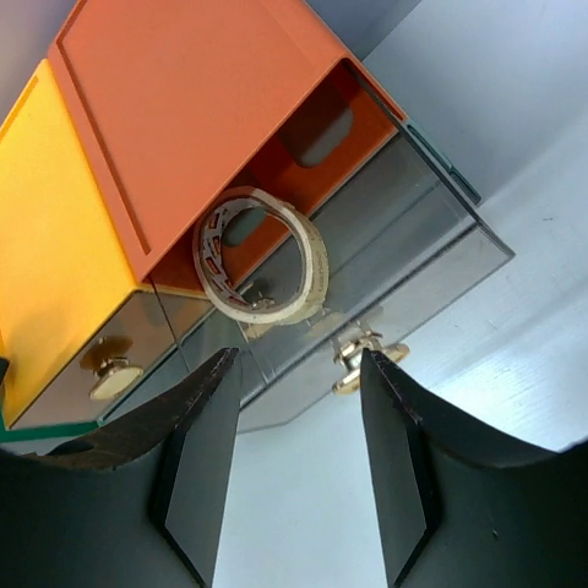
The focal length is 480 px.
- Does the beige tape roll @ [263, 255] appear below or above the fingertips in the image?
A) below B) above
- B) above
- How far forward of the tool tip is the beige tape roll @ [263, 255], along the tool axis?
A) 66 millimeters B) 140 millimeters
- B) 140 millimeters
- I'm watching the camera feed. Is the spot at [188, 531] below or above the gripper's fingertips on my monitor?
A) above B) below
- B) below
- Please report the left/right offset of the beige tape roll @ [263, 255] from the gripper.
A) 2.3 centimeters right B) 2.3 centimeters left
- B) 2.3 centimeters left
